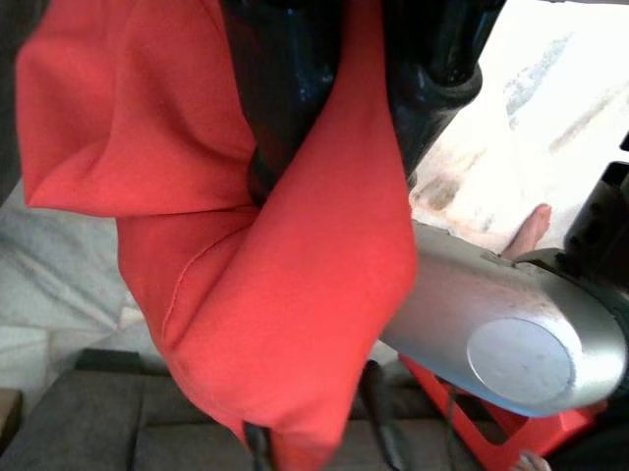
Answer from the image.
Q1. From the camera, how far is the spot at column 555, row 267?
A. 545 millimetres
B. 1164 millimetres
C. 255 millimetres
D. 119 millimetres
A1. C

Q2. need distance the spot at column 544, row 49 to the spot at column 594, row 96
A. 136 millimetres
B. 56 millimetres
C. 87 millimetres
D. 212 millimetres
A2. D

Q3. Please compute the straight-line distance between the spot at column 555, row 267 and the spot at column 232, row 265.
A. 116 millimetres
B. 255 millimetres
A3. B

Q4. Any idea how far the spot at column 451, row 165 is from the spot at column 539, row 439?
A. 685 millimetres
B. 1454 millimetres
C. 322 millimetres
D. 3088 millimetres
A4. A

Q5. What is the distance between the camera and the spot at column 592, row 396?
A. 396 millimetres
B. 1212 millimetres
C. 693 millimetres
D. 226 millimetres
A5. D

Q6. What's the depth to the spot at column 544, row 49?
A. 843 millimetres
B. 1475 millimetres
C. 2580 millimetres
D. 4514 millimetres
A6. A

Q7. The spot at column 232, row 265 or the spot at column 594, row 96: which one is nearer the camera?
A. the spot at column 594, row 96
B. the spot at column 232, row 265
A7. B

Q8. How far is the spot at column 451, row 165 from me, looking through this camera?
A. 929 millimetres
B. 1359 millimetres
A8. A

